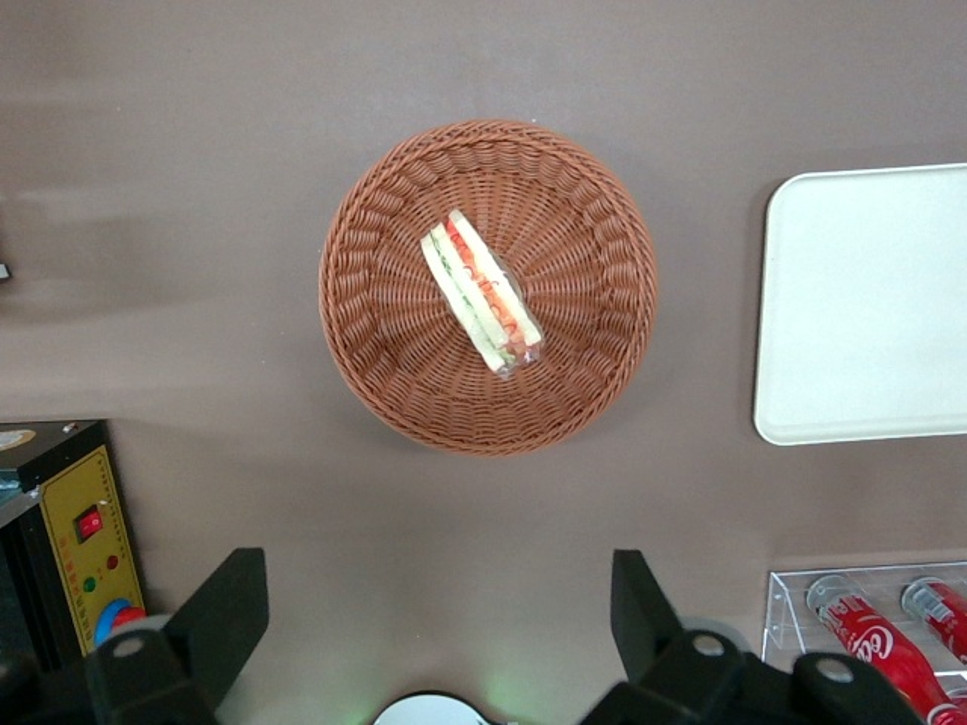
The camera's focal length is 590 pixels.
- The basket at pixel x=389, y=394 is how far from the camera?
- 54.7 cm
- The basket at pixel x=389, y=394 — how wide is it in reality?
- 29.2 cm
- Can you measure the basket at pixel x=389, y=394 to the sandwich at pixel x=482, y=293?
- 14.4 cm
